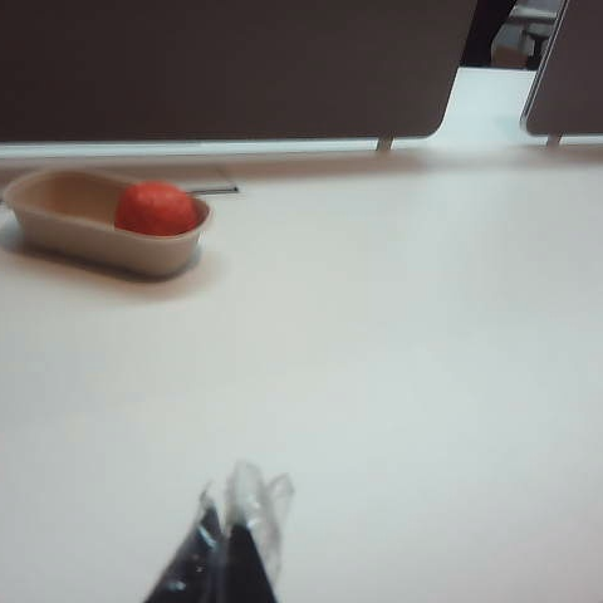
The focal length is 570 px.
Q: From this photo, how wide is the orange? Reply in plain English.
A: Close to 7.2 cm.
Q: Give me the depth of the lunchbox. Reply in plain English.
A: Depth: 49.1 cm.
